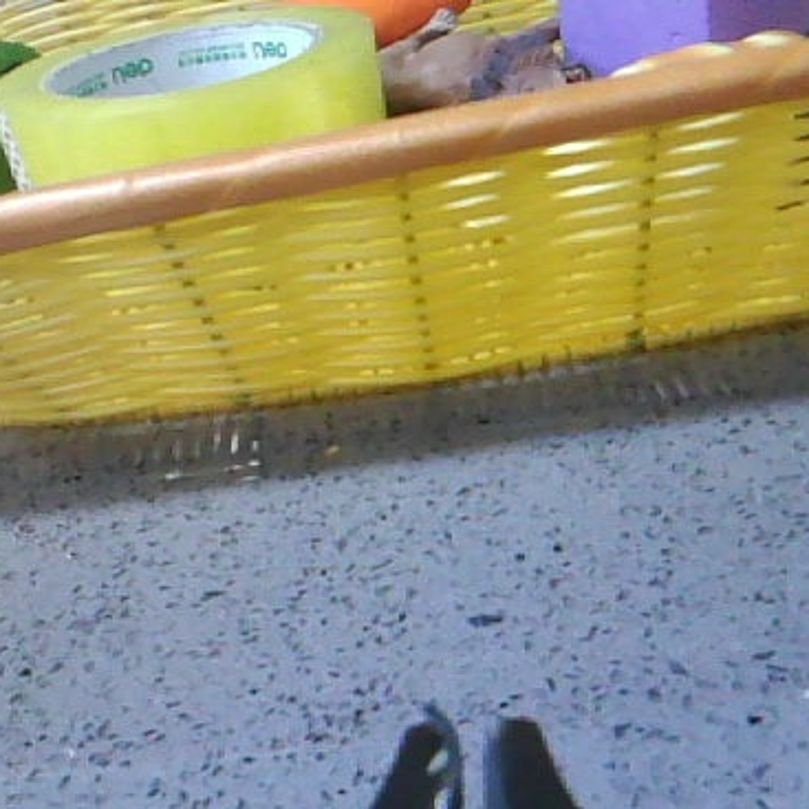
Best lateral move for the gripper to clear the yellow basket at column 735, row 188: left.
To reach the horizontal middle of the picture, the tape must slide right.
